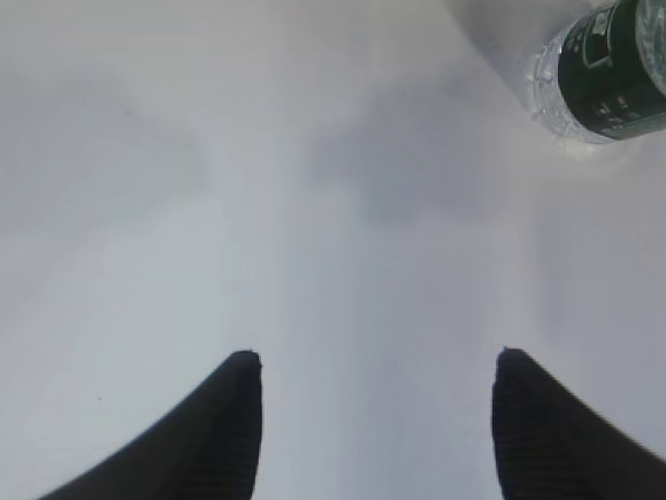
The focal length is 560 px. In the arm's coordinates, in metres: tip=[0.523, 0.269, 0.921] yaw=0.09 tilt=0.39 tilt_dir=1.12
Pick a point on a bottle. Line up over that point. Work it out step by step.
Bottle: pixel (645, 65)
Going straight down, the gripper lands at: (313, 301)
Gap right in the picture ≈ 0.100 m
Gap up in the picture ≈ 0.088 m
Picture right, in the arm's axes = (cos(yaw), sin(yaw)) = (cos(0.09), sin(0.09)) = (0.996, 0.090)
Picture up, in the arm's axes = (-sin(yaw), cos(yaw)) = (-0.090, 0.996)
Move = gap right * picture right + gap up * picture up = 0.100 * (0.996, 0.090) + 0.088 * (-0.090, 0.996) = (0.092, 0.097) m
New position = tip + move = (0.523, 0.269) + (0.092, 0.097) = (0.615, 0.366) m
Distance to move = sqrt(0.092^2 + 0.097^2) = 0.134 m
Lined up to begin with (within 0.02 m)? 0.134 >= 0.02, so no
